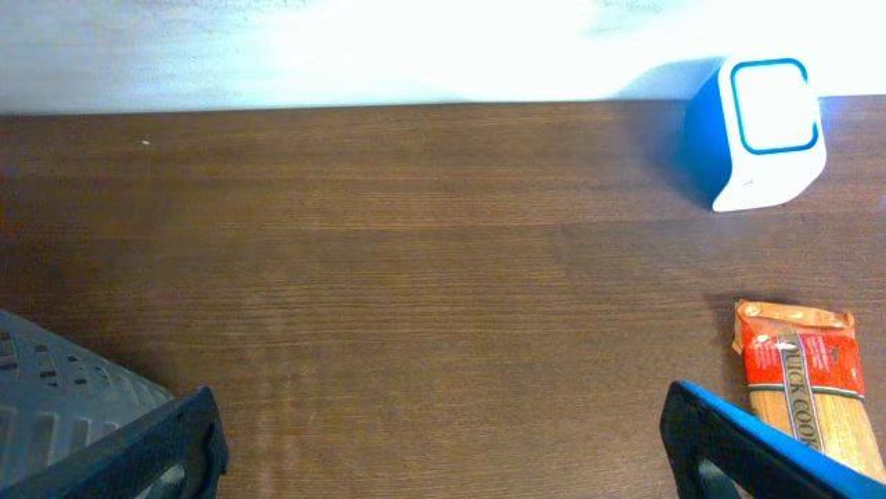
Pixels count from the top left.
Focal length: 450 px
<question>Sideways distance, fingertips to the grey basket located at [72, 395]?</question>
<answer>181 mm to the left</answer>
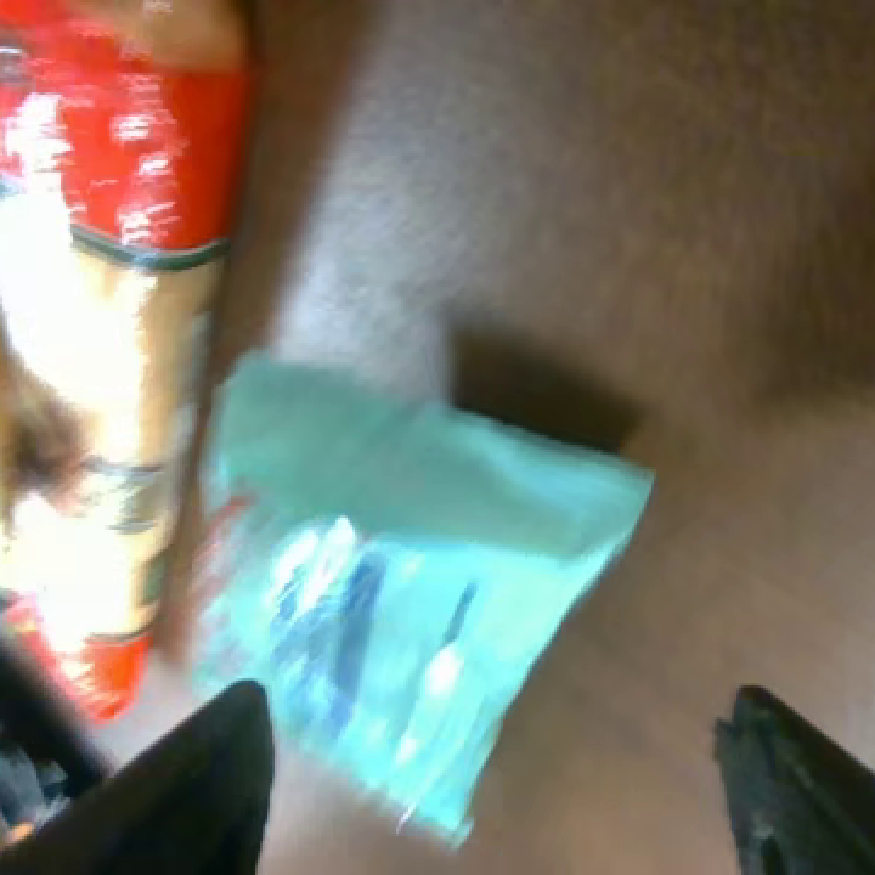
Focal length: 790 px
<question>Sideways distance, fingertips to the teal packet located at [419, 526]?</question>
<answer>12 mm to the left</answer>
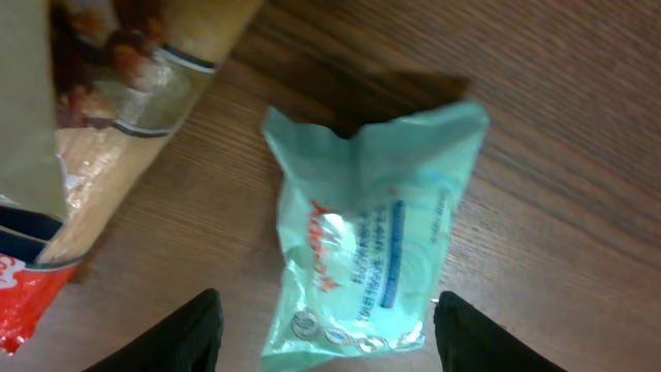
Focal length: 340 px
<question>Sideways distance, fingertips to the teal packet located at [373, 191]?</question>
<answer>15 mm to the right</answer>
